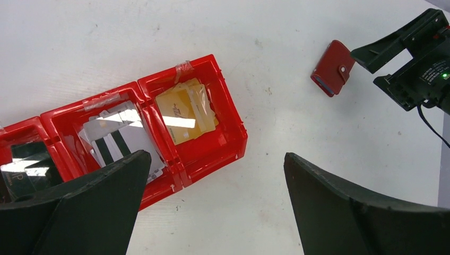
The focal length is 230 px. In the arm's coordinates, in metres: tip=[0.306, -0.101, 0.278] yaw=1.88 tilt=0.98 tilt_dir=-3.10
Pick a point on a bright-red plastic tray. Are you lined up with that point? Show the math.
Bright-red plastic tray: at (197, 156)
Where the gripper would land if lowered vertically: (174, 147)
Gap right in the image: about 0.053 m
Gap up in the image: about -0.020 m
Image right, in the arm's axes = (cos(yaw), sin(yaw)) = (cos(1.88), sin(1.88)) = (-0.304, 0.953)
Image up, in the arm's axes = (-sin(yaw), cos(yaw)) = (-0.953, -0.304)
Move = gap right * image right + gap up * image up = 0.053 * (-0.304, 0.953) + (-0.020) * (-0.953, -0.304) = (0.003, 0.057) m
Target = tip + move = (0.306, -0.101) + (0.003, 0.057) = (0.309, -0.044) m
Length of the move = sqrt(0.003^2 + 0.057^2) = 0.057 m
Lined up (within 0.02 m)? 0.057 >= 0.02, so no
